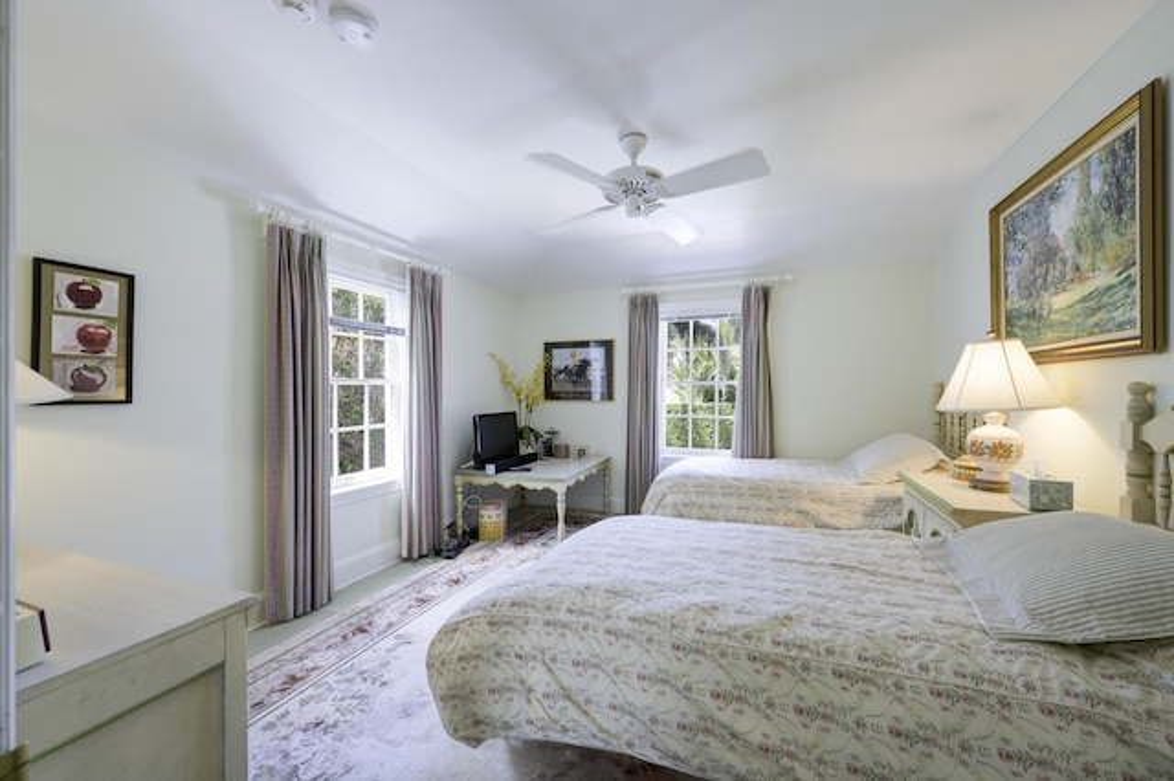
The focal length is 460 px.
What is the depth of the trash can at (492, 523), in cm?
384.0
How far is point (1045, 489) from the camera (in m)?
1.636
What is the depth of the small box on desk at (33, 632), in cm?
76.6
